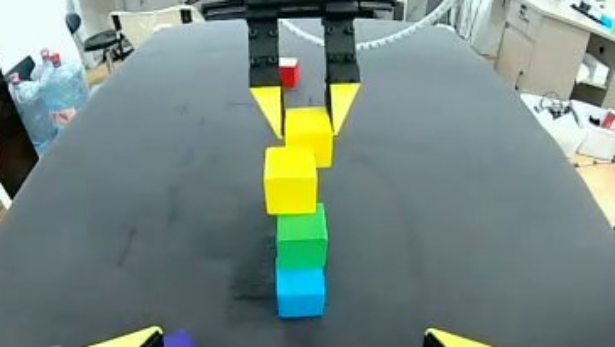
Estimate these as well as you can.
The length of the yellow cube near [288, 166] is about 4.2 centimeters.
Side to side, the width of the green cube near [299, 234] is about 2.9 centimeters.
From the look of it, the green cube near [299, 234] is 21.1 centimeters from the camera.
The distance separating the green cube near [299, 234] and the blue cube near [299, 288] is roughly 3.5 centimeters.
